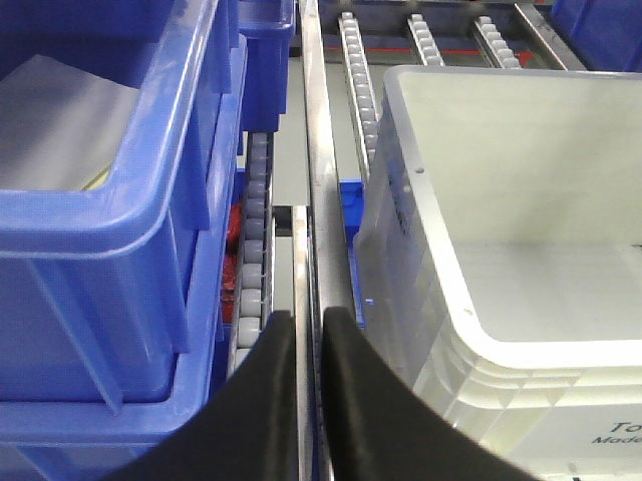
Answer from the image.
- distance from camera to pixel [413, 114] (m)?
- approximately 0.444 m
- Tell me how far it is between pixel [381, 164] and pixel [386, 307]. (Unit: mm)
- approximately 125 mm
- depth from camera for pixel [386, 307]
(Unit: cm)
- approximately 43.8 cm
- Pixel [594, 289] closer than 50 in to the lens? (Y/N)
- Y
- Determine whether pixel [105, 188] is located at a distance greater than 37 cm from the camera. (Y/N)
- N
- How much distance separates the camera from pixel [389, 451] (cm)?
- approximately 6.7 cm
